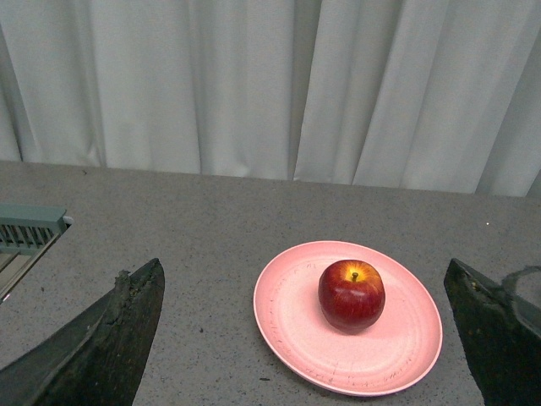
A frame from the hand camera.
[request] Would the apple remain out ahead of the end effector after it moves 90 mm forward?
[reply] Yes.
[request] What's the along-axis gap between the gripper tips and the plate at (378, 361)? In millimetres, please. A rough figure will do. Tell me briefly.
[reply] Roughly 159 mm.
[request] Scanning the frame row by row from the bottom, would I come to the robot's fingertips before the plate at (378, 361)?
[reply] No.
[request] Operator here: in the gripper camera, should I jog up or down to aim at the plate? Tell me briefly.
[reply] It's down.
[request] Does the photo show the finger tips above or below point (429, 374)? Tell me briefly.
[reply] In the photo, the finger tips are above point (429, 374).
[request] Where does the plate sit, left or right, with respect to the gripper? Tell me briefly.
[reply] I'd say right.
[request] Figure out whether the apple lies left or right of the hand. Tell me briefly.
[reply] Should be right.
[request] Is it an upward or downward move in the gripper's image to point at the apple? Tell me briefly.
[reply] The answer is down.
